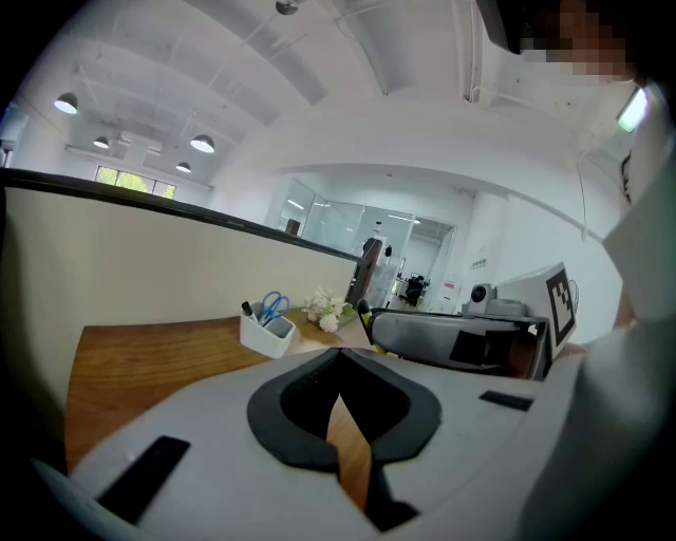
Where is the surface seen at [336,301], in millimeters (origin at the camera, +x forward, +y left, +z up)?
(593, 11, -118)

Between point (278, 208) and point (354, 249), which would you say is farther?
point (354, 249)

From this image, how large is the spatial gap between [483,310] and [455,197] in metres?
3.76

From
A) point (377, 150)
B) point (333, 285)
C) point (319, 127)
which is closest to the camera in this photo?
point (333, 285)

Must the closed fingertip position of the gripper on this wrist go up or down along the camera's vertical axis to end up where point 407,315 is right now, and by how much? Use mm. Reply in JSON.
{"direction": "up", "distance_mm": 23}

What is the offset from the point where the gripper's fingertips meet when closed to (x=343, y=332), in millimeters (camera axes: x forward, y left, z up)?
(482, -10, -186)

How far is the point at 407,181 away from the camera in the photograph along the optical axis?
3088mm

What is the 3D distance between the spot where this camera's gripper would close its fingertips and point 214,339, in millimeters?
381

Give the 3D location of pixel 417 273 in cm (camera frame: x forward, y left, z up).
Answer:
(376.1, -196.6, -6.7)

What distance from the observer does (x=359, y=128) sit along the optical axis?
1860 millimetres

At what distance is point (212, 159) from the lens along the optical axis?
10.529ft

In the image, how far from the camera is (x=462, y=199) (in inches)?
103.71

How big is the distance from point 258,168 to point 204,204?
2.28 m

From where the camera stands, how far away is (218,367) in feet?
0.80

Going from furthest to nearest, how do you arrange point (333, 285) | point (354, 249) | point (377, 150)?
point (354, 249)
point (377, 150)
point (333, 285)

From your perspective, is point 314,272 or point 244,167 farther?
point 244,167

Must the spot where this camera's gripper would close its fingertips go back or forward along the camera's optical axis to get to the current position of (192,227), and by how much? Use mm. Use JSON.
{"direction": "forward", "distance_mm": 182}

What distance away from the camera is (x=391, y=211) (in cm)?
348.4

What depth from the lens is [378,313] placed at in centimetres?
11.1

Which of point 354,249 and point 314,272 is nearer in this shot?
point 314,272

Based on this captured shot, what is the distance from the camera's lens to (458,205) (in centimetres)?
267.5

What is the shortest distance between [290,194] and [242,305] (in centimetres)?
376.0

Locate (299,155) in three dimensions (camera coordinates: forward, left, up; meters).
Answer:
(2.380, 0.690, 1.993)

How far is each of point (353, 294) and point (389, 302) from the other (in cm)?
223.5

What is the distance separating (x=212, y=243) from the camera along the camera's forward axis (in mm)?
344

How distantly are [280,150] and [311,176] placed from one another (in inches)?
40.98

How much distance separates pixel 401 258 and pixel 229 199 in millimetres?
4485
